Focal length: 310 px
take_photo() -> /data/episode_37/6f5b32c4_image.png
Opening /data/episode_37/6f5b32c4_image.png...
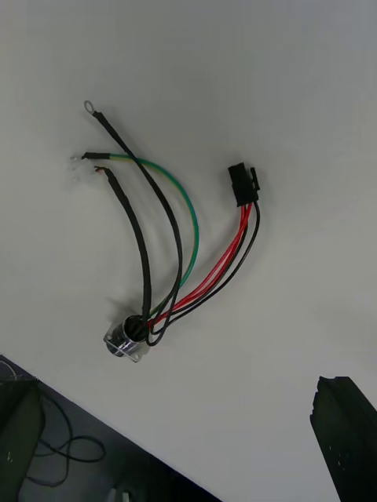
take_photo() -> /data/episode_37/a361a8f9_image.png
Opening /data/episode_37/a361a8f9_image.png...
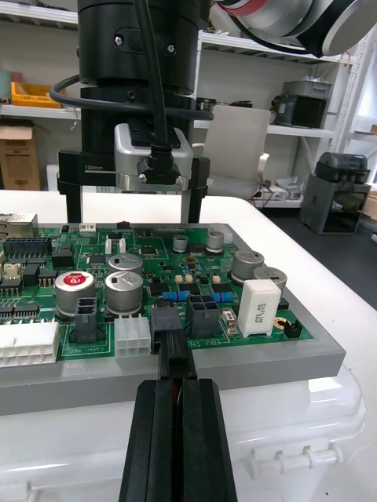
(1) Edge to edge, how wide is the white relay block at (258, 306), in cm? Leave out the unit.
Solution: 1.6
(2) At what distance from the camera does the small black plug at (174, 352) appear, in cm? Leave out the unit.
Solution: 11.3
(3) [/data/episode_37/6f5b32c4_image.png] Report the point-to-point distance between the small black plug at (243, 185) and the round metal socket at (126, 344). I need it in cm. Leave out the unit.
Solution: 13.6
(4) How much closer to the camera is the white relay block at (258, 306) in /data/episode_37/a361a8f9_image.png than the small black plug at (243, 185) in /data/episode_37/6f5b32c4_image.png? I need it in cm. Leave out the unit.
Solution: 4.9
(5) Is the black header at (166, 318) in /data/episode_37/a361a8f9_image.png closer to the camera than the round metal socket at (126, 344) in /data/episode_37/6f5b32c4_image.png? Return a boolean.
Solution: True
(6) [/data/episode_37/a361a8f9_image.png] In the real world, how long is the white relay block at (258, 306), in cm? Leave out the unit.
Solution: 2.5
